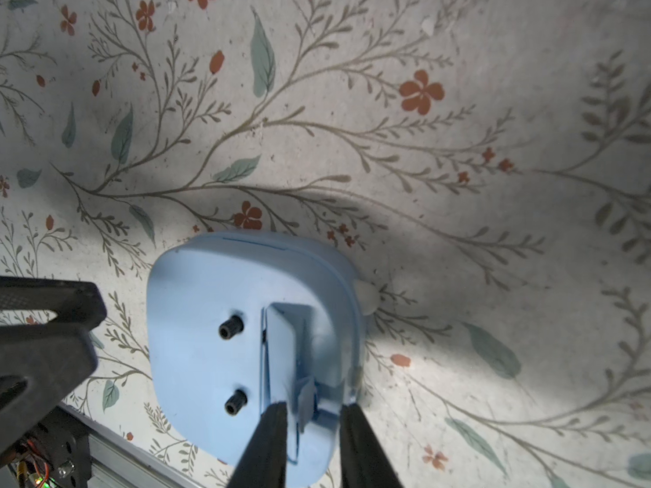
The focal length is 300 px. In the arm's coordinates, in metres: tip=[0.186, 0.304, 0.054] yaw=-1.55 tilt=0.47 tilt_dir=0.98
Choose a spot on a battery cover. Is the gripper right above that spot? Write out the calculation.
Battery cover: at (281, 353)
Spot straight below the gripper: (329, 397)
Gap right in the picture ≈ -0.017 m
Gap up in the picture ≈ 0.016 m
Picture right, in the arm's axes = (cos(yaw), sin(yaw)) = (cos(-1.55), sin(-1.55)) = (0.021, -1.000)
Picture up, in the arm's axes = (-sin(yaw), cos(yaw)) = (1.000, 0.021)
Move = gap right × picture right + gap up × picture up = -0.017 × (0.021, -1.000) + 0.016 × (1.000, 0.021) = (0.016, 0.017) m
Target = tip + move = (0.186, 0.304) + (0.016, 0.017) = (0.202, 0.321) m
Distance to move = √(0.016² + 0.017²) = 0.023 m
Lined up (within 0.02 m)? 0.023 ≥ 0.02, so no
